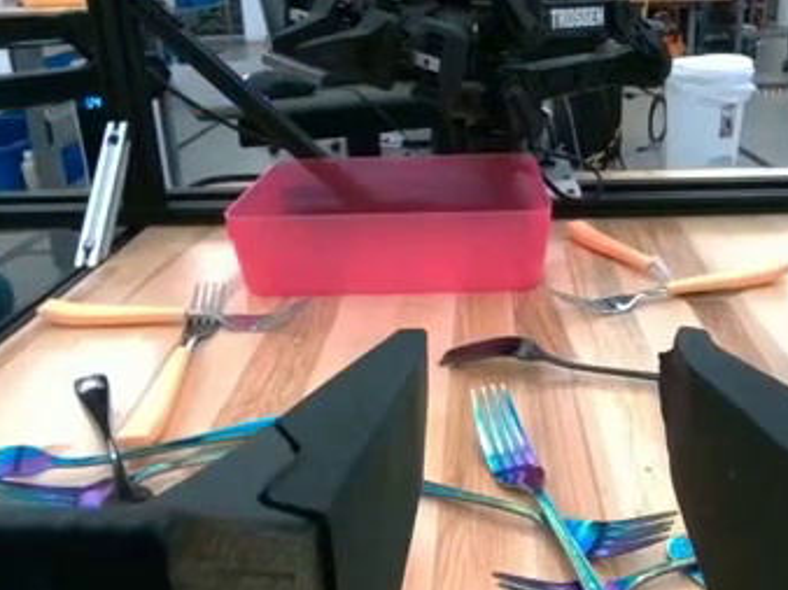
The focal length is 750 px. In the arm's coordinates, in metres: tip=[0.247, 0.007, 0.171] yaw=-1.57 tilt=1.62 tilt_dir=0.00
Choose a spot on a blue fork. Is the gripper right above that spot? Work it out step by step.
Blue fork: pixel (511, 455)
Where the gripper would land: below the picture
Offset right in the picture ≈ 0.005 m
Offset up in the picture ≈ 0.229 m
Picture right, in the arm's axes = (cos(yaw), sin(yaw)) = (cos(-1.57), sin(-1.57)) = (0.001, -1.000)
Picture up, in the arm's axes = (-sin(yaw), cos(yaw)) = (1.000, 0.001)
Move = offset right × picture right + offset up × picture up = 0.005 × (0.001, -1.000) + 0.229 × (1.000, 0.001) = (0.229, -0.005) m
Target = tip + move = (0.247, 0.007) + (0.229, -0.005) = (0.476, 0.002) m
Length of the move = √(0.229² + (-0.005)²) = 0.229 m
Lined up (within 0.02 m)? 0.229 ≥ 0.02, so no
